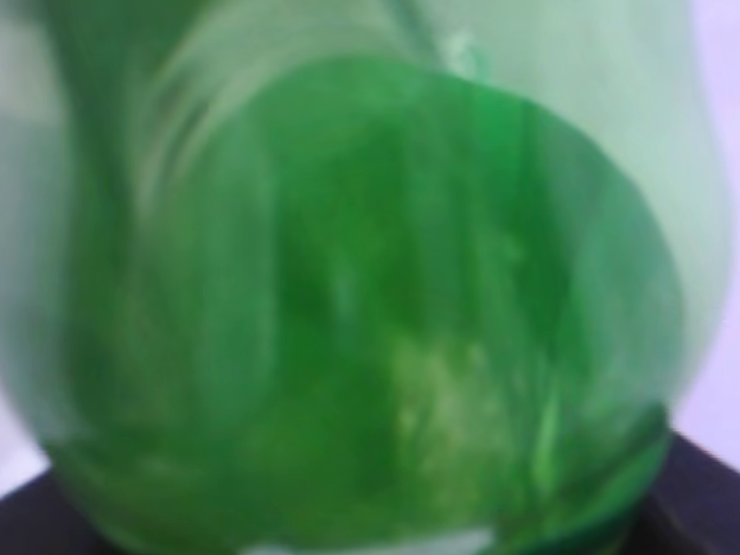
The camera is separated from the spot at (625, 511) by 2.7 inches.
Straight-line distance, the spot at (662, 500) to the spot at (710, 526): 0.2 inches.
The estimated depth of the spot at (710, 526) from the camera is 2.6 inches.
Straight-line distance, the spot at (694, 459) to the spot at (53, 508): 2.7 inches.
The spot at (662, 500) has a depth from the camera of 2.8 inches.
